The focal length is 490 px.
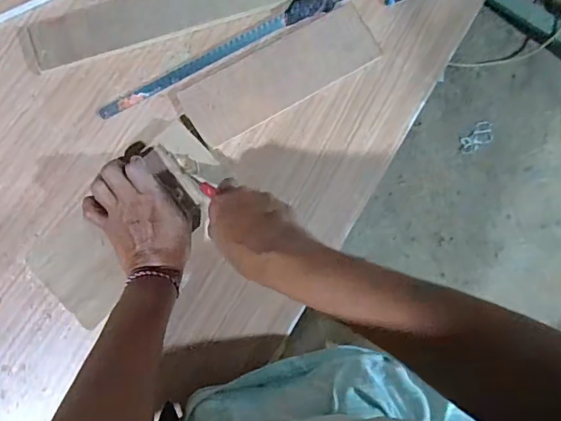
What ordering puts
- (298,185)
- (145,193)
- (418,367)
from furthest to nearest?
(298,185), (145,193), (418,367)

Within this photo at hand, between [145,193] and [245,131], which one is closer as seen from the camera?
[145,193]

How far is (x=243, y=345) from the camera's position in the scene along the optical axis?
50.6 centimetres

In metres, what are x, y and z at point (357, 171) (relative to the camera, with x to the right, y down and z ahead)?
(0.080, -0.043, 0.545)

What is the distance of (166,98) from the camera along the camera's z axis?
19.76 inches

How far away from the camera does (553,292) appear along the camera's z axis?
1.416 meters

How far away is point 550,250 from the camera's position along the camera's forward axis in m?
1.443

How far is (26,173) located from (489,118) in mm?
1296

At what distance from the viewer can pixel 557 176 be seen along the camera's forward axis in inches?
58.45

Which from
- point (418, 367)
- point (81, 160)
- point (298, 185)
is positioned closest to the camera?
point (418, 367)

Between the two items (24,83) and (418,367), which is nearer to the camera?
(418,367)

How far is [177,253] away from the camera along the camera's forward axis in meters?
0.438

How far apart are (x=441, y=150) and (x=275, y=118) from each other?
97.7cm

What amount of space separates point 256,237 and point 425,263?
1079 millimetres

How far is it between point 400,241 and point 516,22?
0.711 m

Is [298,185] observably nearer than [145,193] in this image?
No

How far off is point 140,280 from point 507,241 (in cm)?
122.9

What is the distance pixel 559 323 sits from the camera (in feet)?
4.639

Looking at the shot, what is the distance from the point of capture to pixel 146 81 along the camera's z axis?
50.3 cm

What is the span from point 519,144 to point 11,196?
4.518ft

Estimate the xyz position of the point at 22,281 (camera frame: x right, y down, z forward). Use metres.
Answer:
(-0.257, 0.072, 0.457)

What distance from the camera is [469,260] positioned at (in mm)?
1406

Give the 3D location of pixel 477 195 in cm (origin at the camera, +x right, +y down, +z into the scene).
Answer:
(52.1, -4.5, 142.2)
